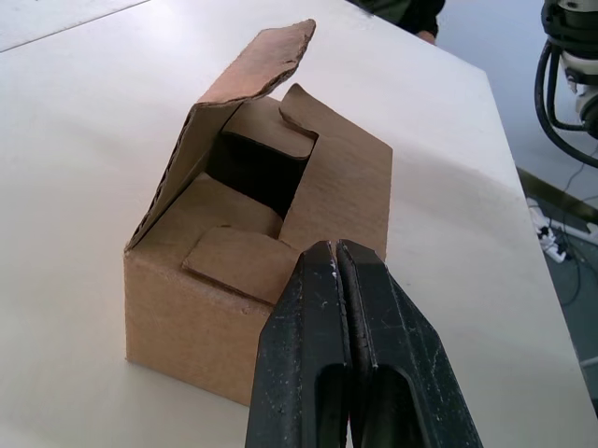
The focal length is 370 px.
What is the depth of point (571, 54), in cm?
24.0
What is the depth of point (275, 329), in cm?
6.5
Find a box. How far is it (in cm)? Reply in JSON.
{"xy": [212, 247], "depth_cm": 9.7}
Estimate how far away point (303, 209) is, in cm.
12.0
